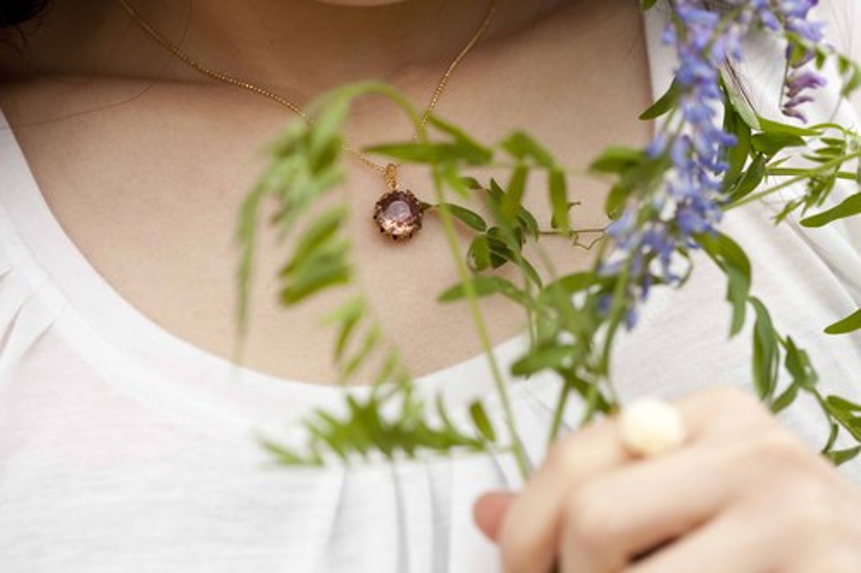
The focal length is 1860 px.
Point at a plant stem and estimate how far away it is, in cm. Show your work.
Position in the image: (481, 327)
Opposite edges: (433, 169), (526, 479)
Apparent span = sqrt((526 - 433)**2 + (479 - 169)**2) = 324 px
Real span ~ 6.5 cm
Distance = focal length * real span / apparent span = 1860 * 6.5 / 324 = 37.3 cm
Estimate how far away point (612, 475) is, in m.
0.381
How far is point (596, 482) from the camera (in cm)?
37.9
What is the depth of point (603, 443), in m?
0.384
